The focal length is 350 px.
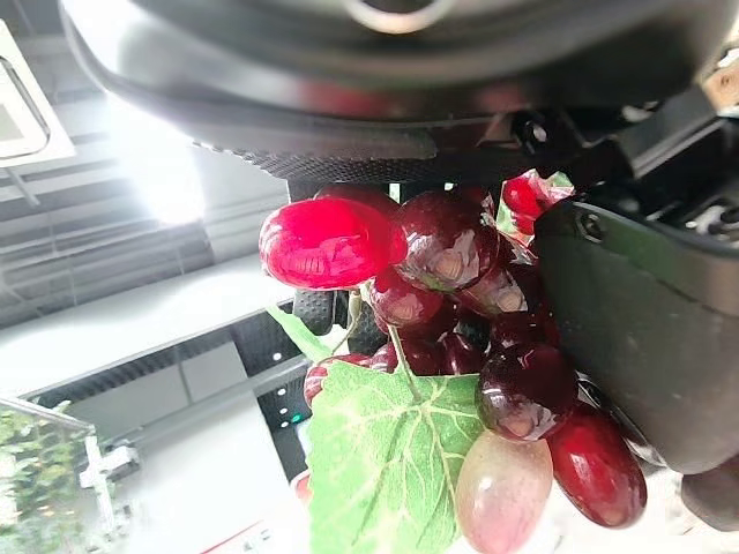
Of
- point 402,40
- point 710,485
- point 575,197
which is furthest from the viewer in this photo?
point 710,485

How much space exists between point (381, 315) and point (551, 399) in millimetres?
51

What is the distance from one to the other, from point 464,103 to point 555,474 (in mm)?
92

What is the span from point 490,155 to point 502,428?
0.059 m

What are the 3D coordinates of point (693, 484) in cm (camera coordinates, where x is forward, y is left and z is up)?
(10.3, -9.0, -5.7)

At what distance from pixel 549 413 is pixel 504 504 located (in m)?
0.027

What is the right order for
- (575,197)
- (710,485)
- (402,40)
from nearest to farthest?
(402,40), (575,197), (710,485)

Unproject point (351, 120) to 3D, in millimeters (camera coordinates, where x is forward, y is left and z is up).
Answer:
(56, 6, 27)

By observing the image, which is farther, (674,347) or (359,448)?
(359,448)

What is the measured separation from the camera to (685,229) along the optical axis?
5.7 cm

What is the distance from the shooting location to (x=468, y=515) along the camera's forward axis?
0.290ft

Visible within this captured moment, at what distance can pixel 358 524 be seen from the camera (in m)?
0.104

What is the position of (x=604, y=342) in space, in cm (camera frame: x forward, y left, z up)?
(7.4, -4.5, -1.1)

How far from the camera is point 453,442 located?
0.307 ft

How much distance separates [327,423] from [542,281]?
0.072m

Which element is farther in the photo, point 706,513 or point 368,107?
point 706,513

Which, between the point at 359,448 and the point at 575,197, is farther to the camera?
the point at 359,448

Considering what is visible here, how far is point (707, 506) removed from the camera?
10.3 centimetres

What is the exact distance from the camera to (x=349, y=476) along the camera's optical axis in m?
0.103

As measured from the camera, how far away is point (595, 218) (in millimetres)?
63

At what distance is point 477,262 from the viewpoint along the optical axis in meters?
0.083

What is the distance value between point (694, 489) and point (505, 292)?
0.277ft

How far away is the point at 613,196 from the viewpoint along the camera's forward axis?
6.2 cm
